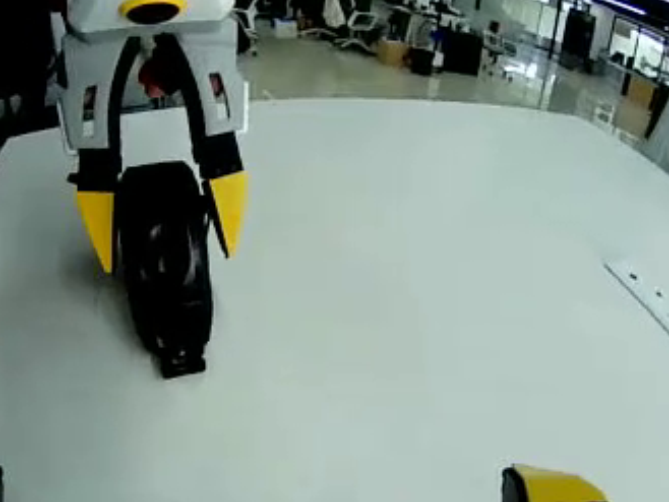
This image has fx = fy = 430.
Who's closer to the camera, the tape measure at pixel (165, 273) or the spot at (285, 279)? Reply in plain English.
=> The tape measure at pixel (165, 273) is the nearer one.
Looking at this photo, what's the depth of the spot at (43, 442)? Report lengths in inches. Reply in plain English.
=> That's 6.2 inches.
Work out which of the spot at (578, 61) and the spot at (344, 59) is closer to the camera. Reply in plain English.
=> Looks like the spot at (344, 59).
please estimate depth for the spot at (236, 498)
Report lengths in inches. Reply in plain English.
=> 6.3 inches.
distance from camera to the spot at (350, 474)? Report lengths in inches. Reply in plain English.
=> Maybe 7.1 inches.
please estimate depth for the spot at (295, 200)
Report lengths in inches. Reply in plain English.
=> I'd say 14.6 inches.
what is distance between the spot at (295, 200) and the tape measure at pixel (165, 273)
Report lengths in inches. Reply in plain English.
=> Best guess: 7.5 inches.
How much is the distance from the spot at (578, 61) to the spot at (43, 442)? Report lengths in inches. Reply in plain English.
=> Best guess: 261.4 inches.
